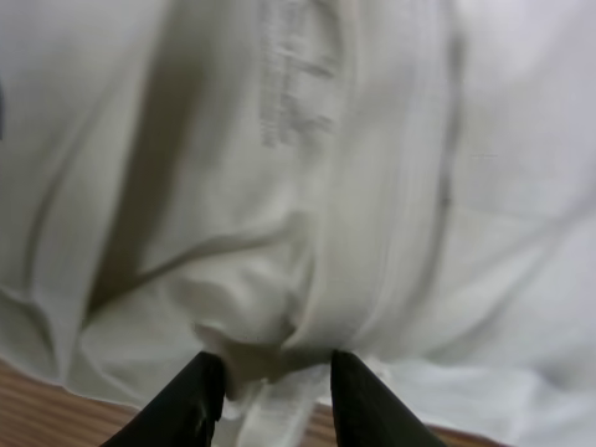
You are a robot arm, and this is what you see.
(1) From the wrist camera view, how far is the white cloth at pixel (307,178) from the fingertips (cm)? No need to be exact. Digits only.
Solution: 5
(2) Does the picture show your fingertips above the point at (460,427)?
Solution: yes
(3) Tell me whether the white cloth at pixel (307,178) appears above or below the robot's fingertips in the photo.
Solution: above
